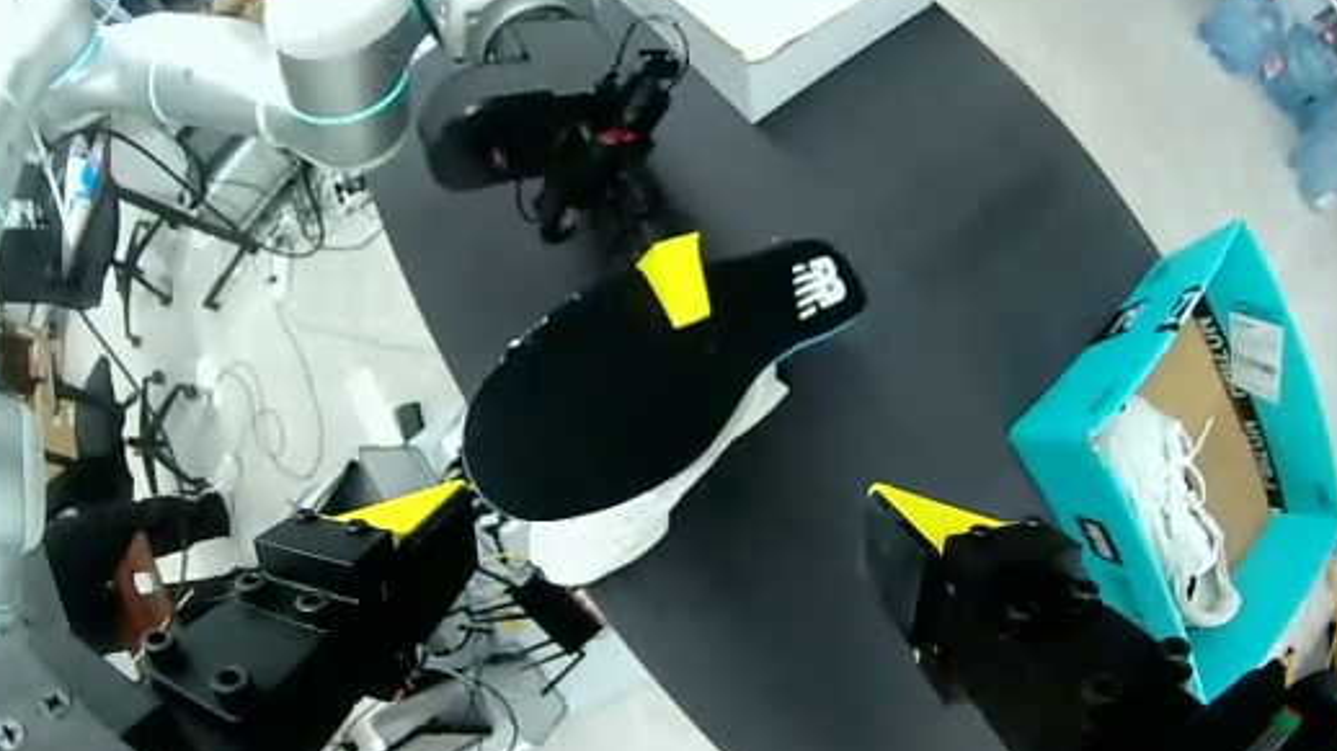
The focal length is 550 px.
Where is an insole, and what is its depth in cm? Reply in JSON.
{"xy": [607, 401], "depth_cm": 21.7}
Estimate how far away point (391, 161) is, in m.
0.629
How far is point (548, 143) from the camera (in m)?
0.260
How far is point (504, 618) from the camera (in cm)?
105.4
